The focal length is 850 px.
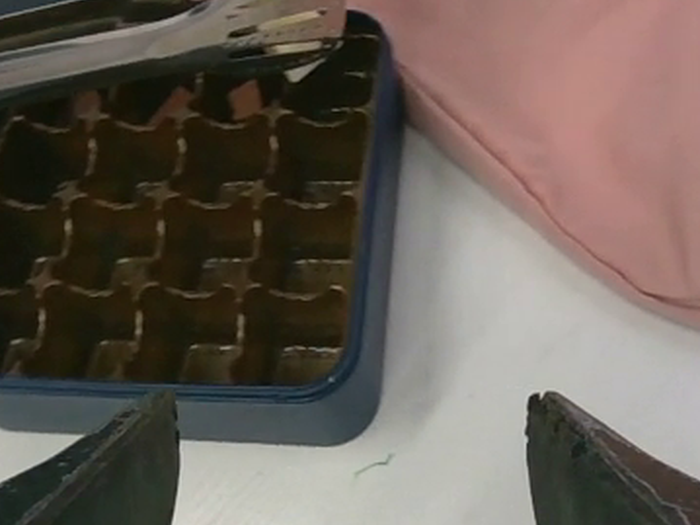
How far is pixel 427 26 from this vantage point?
1.383 feet

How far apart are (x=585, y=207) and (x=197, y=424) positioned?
0.607 ft

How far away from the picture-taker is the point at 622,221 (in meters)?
0.352

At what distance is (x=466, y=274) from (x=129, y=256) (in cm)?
15.4

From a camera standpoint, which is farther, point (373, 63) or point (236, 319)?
point (373, 63)

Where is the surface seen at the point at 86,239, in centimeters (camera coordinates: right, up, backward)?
(-11.5, 1.0, -37.0)

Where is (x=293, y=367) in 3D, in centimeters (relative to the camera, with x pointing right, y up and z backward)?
(-2.4, -4.4, -35.2)

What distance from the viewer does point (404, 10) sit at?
427 mm

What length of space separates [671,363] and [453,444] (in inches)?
3.68

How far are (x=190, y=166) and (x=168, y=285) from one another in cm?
5.6

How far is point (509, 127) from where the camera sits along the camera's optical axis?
0.385m

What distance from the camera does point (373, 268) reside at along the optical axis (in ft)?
1.064

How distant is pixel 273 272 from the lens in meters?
0.356

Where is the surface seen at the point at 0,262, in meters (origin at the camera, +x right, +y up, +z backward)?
(-0.154, 0.000, -0.375)

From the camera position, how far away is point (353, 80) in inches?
15.61

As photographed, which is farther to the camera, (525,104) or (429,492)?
(525,104)

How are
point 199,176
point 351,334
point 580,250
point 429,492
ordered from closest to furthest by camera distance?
point 351,334 < point 429,492 < point 580,250 < point 199,176

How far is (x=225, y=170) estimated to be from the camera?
395mm

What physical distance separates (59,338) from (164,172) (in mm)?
97

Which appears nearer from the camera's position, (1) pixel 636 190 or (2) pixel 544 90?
(1) pixel 636 190

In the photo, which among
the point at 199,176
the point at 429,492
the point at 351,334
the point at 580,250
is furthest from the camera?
the point at 199,176

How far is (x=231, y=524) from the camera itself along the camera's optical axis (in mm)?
331

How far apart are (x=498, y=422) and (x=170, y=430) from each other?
0.216 metres
